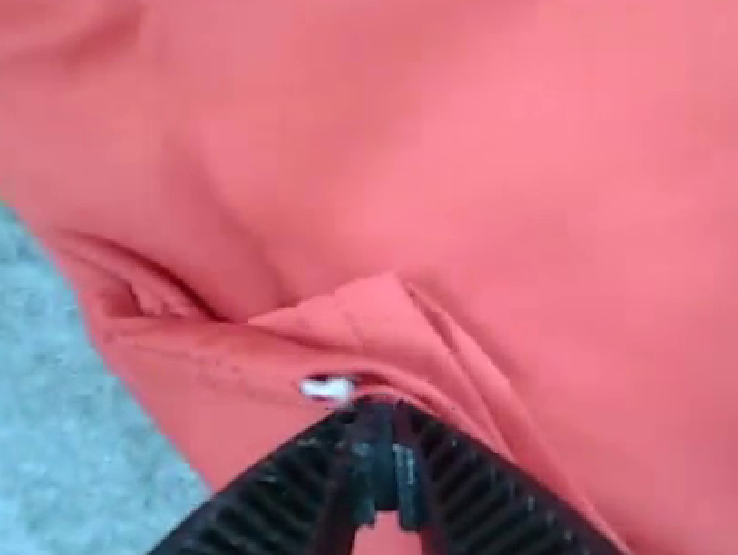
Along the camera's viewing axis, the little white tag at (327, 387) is 0.138 m out.
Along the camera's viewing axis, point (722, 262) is 0.128 m out.
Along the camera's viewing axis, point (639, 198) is 0.126 m out.
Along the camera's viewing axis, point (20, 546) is 0.178 m out.
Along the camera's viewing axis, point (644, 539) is 0.148 m out.
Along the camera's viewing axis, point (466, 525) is 0.102 m out.
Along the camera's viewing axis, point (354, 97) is 0.128 m out.
